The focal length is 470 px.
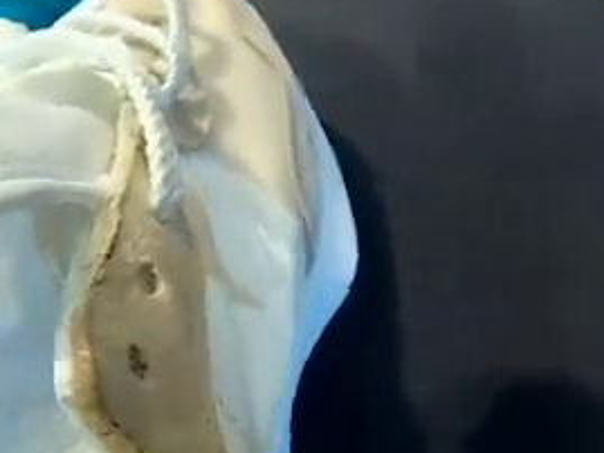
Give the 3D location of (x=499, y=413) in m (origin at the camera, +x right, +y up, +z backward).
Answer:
(0.081, -0.070, -0.165)

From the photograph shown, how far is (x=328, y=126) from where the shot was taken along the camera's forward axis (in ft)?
0.825

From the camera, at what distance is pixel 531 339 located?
0.173 metres

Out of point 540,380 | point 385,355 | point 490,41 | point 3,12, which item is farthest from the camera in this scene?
point 3,12

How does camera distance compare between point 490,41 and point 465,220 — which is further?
point 490,41

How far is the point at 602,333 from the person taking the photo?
0.163 metres

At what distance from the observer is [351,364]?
0.194 metres

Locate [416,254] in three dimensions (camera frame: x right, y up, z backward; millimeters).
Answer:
(51, -11, -206)

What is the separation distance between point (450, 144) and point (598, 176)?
0.075 meters

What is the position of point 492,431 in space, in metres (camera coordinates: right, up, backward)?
(0.078, -0.076, -0.163)

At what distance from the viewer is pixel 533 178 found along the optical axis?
0.202m

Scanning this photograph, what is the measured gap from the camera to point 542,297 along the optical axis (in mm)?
179

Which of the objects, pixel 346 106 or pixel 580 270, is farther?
pixel 346 106

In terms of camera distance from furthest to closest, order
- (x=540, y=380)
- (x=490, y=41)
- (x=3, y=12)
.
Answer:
(x=3, y=12) > (x=490, y=41) > (x=540, y=380)

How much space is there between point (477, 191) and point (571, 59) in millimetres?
105

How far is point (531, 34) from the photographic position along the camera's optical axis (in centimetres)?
23.5

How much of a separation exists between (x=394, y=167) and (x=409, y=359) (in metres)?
0.093

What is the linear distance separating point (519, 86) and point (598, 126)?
46 millimetres

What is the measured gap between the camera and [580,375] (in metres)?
0.160

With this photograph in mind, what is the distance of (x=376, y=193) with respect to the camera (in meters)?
0.225

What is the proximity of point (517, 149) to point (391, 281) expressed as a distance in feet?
0.296

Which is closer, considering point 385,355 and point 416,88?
point 385,355

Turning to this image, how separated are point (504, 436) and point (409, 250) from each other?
0.089m
